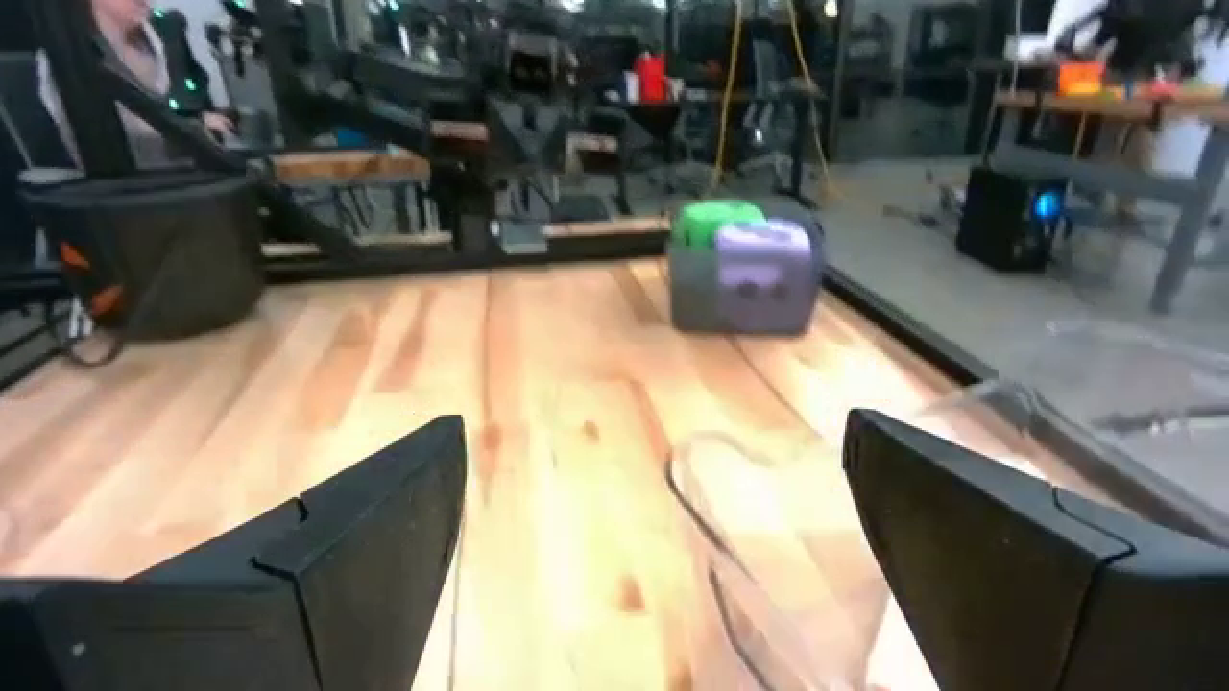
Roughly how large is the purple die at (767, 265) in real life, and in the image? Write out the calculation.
Real size ≈ 10.0 cm
Edge pixels: (767, 221), (767, 333)
Size in pixels = 333 - 221 = 112 px
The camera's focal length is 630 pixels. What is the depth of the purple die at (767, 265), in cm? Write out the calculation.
Depth = focal length · real size / size in pixels = 630 · 10.0 / 112 = 56.2 cm
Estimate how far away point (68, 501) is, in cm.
36.7
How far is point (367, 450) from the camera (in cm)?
41.1
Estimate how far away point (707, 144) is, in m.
4.263
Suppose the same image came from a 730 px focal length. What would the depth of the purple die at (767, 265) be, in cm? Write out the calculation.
Depth = focal length · real size / size in pixels = 730 · 10.0 / 112 = 65.2 cm
